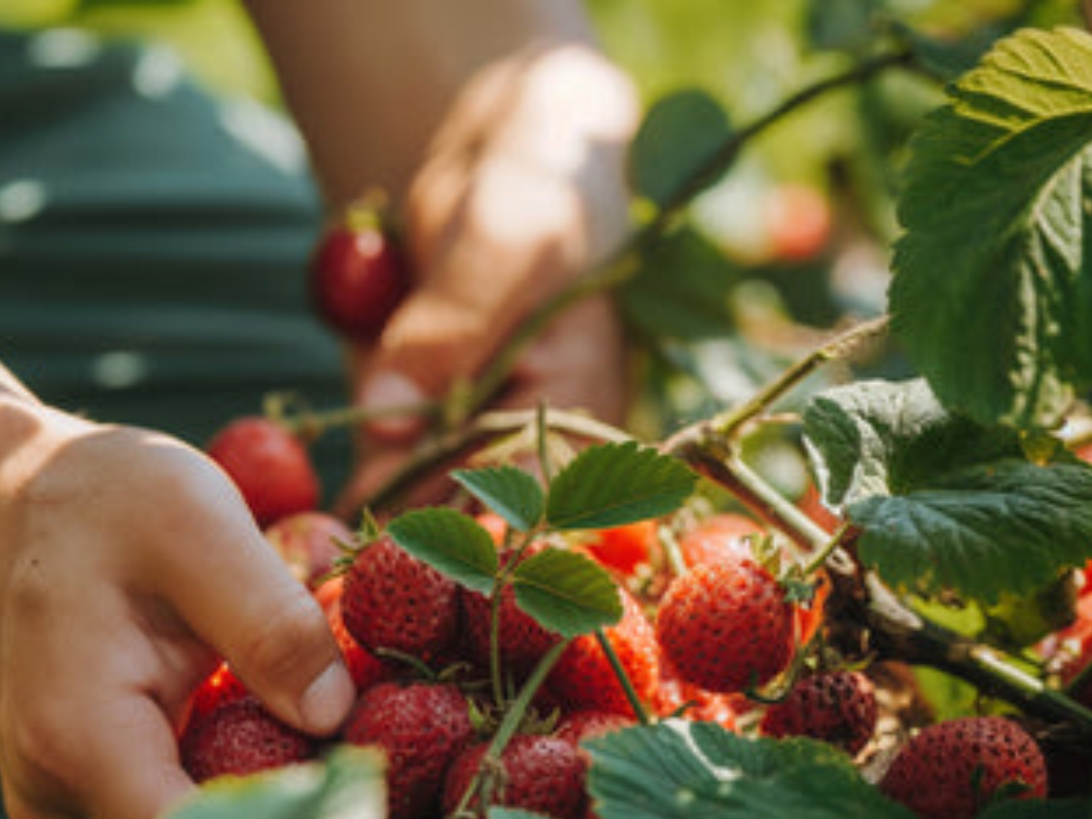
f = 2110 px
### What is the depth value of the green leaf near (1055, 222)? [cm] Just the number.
38.2

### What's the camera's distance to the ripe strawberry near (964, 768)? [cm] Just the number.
40.3

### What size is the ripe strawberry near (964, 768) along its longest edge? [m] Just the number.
0.031

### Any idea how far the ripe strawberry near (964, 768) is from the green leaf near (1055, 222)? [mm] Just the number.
103

